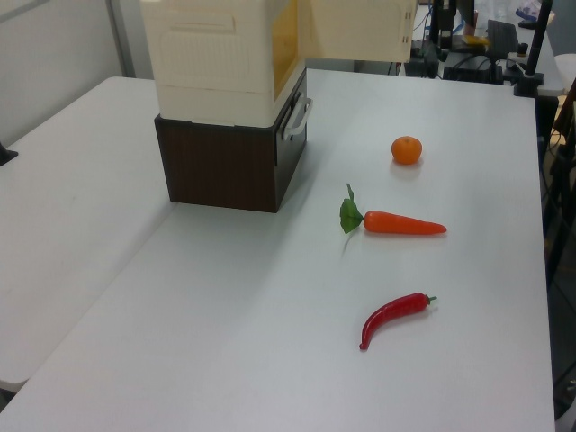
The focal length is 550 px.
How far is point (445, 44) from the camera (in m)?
1.087
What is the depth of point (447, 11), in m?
1.010
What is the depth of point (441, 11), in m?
1.011
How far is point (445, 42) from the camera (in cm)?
108.6
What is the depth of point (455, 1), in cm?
103.4
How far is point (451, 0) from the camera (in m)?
1.018
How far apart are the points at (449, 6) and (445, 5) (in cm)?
0.7
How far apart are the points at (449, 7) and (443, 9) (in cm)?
1.1
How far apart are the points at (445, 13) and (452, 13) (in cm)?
1.3
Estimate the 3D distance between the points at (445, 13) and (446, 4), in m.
0.016
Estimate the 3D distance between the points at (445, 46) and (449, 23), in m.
0.055
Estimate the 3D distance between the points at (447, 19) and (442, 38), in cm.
6.1
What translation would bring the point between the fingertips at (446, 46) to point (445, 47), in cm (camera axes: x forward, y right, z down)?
-0.5, -0.5, 0.3
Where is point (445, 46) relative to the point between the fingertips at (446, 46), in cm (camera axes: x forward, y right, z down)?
-0.6, -0.5, 0.2
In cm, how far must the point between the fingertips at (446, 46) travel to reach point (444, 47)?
0.9
